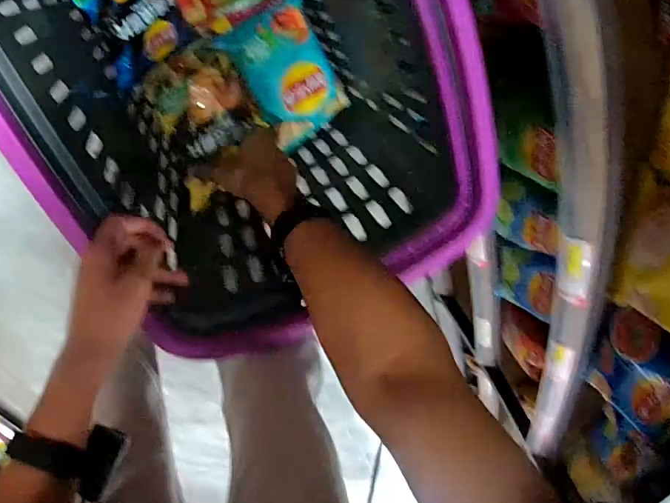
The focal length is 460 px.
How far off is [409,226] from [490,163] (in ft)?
0.428

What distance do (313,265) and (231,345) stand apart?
20.6 cm

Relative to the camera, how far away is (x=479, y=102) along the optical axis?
0.421 m

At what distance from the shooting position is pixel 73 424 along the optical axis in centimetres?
29.5

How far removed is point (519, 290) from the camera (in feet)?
2.298

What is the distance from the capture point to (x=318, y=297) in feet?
1.189

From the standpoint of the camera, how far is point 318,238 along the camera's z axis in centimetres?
38.5

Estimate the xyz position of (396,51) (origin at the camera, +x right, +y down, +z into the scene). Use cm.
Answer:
(8.1, -22.2, 48.4)

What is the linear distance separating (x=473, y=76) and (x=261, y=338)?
372mm

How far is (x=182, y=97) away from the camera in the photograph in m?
0.597

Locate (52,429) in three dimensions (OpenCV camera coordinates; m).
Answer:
(-0.206, 0.145, 0.282)

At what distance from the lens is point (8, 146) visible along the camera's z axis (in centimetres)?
29.7

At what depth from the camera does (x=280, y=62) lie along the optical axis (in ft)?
2.016

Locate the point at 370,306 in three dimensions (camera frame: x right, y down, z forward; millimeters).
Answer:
(26, 38, 319)

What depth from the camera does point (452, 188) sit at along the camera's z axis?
1.703 feet
